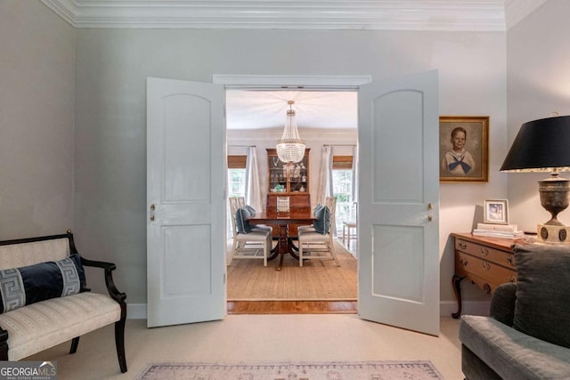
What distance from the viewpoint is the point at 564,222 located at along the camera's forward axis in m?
1.97

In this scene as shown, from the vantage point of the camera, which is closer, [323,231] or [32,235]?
[32,235]

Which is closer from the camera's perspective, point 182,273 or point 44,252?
point 44,252

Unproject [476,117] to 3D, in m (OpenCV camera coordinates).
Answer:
(1.78, -0.68, 2.46)

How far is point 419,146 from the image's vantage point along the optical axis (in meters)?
2.25

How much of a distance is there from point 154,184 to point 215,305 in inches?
47.9

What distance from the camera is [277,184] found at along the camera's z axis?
6625mm

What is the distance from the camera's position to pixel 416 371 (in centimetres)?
174

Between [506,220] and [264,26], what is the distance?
273 cm

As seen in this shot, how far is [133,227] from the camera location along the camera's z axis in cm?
251

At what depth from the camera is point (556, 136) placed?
1.56 metres

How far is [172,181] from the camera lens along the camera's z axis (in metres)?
2.35

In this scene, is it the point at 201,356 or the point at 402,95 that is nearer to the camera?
the point at 201,356

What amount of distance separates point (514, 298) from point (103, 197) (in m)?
3.13

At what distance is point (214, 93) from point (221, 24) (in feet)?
2.22

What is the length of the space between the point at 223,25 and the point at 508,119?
2.79 meters

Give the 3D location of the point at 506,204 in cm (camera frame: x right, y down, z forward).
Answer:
(186, 12, 223)

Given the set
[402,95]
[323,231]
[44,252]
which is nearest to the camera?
[44,252]

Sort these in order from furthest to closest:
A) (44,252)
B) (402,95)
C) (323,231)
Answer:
(323,231) → (402,95) → (44,252)

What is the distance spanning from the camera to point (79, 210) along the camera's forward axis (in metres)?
2.50

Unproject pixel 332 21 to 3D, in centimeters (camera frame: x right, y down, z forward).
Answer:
(44, -157, 248)

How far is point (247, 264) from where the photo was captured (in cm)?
423

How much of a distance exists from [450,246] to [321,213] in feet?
6.15
